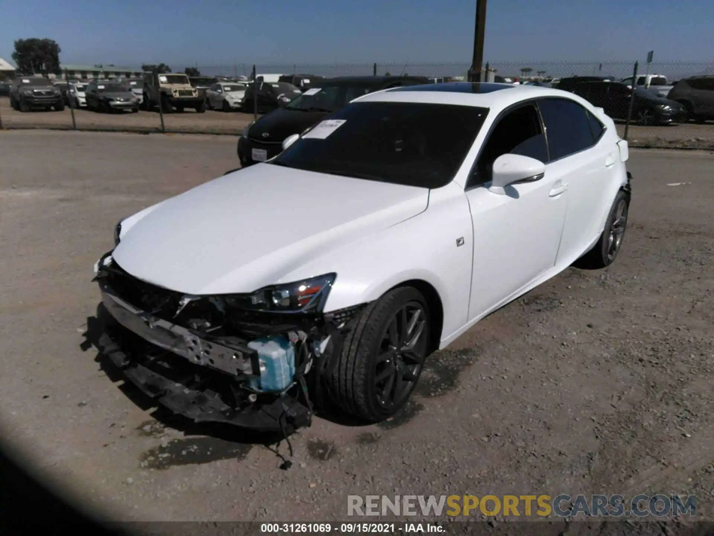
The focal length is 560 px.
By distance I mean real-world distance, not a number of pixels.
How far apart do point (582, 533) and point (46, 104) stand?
92.8 feet

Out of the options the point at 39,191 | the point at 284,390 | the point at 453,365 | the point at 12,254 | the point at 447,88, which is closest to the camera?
the point at 284,390

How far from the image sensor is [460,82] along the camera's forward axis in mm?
4688

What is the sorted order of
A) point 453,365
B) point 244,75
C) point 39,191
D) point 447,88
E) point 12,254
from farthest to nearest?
point 244,75
point 39,191
point 12,254
point 447,88
point 453,365

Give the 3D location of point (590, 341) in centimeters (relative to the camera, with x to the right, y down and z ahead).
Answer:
(161, 51, 389)

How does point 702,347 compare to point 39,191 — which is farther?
point 39,191

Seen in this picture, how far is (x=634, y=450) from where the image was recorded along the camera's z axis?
2.80m

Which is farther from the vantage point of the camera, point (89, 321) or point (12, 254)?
point (12, 254)

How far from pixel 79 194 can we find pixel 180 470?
659 cm

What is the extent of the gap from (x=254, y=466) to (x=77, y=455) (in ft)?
2.85

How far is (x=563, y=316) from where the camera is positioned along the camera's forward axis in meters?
4.27

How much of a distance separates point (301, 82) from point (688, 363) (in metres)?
27.7

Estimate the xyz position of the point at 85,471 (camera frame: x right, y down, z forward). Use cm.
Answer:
(-127, 95, 264)

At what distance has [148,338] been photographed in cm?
274

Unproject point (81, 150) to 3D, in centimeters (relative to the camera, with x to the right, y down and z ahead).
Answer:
(-615, -262, 1264)

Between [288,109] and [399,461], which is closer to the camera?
[399,461]

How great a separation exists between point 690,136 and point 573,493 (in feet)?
53.3

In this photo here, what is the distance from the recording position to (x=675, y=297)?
4617 mm

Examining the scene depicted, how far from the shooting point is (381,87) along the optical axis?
31.0 feet

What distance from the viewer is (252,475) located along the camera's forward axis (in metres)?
2.62

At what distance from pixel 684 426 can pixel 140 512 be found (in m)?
2.72

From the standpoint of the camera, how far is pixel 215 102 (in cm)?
2623

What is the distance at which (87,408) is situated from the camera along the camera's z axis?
10.1 feet
